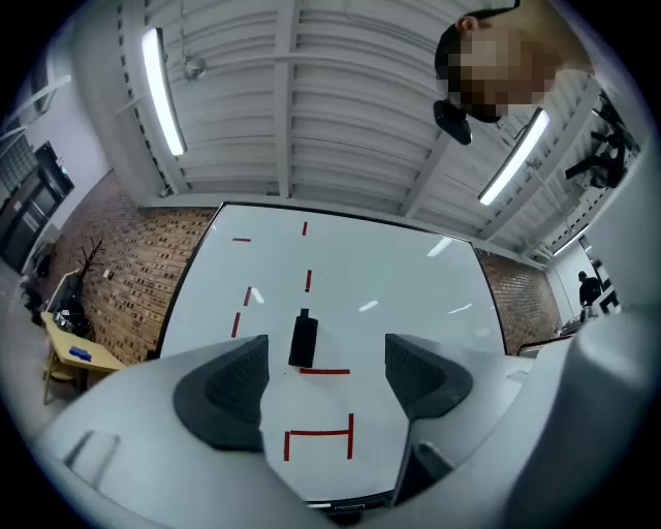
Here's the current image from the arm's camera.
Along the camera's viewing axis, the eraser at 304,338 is 32.2 cm out.
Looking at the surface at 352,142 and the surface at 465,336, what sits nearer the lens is the surface at 465,336.
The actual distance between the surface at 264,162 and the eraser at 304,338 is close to 188.1 cm.
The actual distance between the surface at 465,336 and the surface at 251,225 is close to 81.8 cm.
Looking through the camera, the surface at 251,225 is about 49.7 cm away.
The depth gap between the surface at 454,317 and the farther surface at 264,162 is 107.9 cm.
